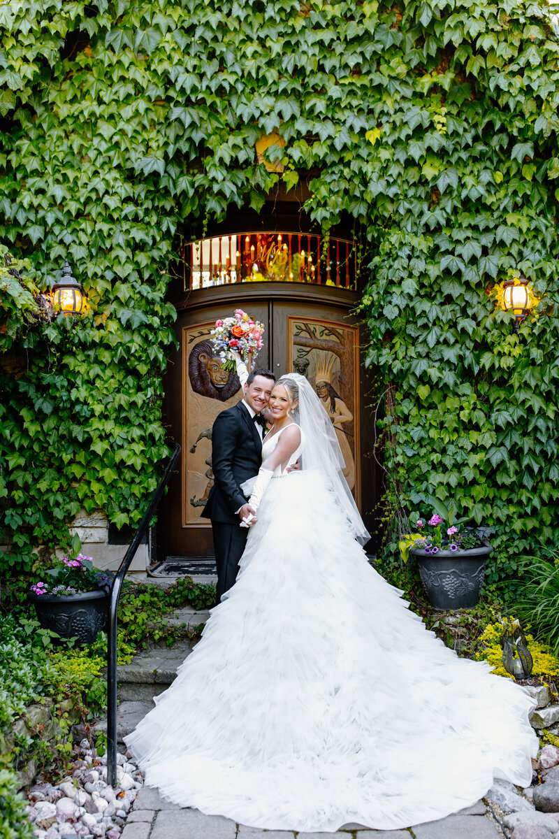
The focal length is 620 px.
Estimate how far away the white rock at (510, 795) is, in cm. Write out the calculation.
Edges: (494, 780), (534, 811)
True size: about 21.8 cm
Size in pixels = sqrt((534 - 494)^2 + (811 - 780)^2) = 51 px
Distance from the camera = focal length * true size / size in pixels = 620 * 21.8 / 51 = 265.0 cm
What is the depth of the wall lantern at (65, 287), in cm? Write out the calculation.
Edges: (66, 260), (66, 313)
True size: about 38.6 cm
Size in pixels = 313 - 260 = 53 px
Distance from the camera = focal length * true size / size in pixels = 620 * 38.6 / 53 = 451.5 cm
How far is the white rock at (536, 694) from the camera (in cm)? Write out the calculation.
Edges: (520, 686), (547, 686)
True size: about 14.6 cm
Size in pixels = 547 - 520 = 27 px
Distance from the camera = focal length * true size / size in pixels = 620 * 14.6 / 27 = 335.3 cm
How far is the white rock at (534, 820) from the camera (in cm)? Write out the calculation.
Edges: (503, 818), (558, 823)
True size: about 23.0 cm
Size in pixels = sqrt((558 - 503)^2 + (823 - 818)^2) = 55 px
Distance from the camera = focal length * true size / size in pixels = 620 * 23.0 / 55 = 259.3 cm
